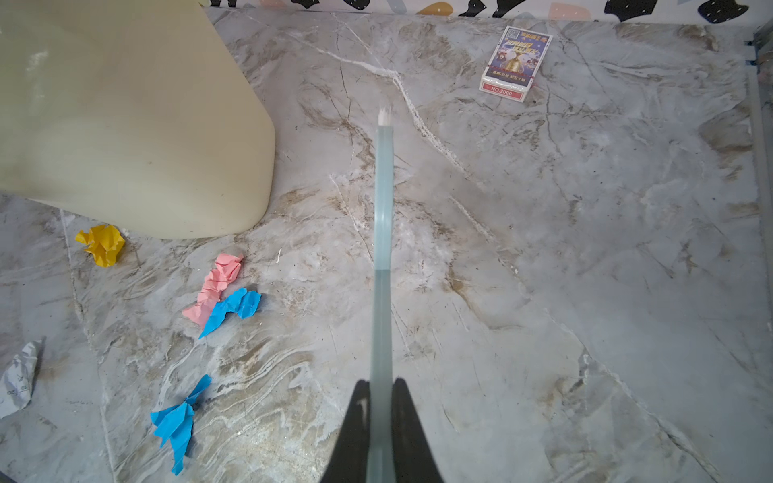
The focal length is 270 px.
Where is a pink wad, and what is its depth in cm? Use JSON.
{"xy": [224, 274], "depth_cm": 32.8}
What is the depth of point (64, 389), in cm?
33.2
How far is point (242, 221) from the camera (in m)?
0.331
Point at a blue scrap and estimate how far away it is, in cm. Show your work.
Position in the image: (173, 421)
Edges: (154, 412), (192, 425)
Size in pixels = sqrt((192 - 154)^2 + (425 - 412)^2) = 40 px
Actual size: about 4.0 cm
Distance from the camera = focal length * actual size / size in pixels = 270 * 4.0 / 40 = 27.0 cm
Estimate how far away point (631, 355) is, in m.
0.249
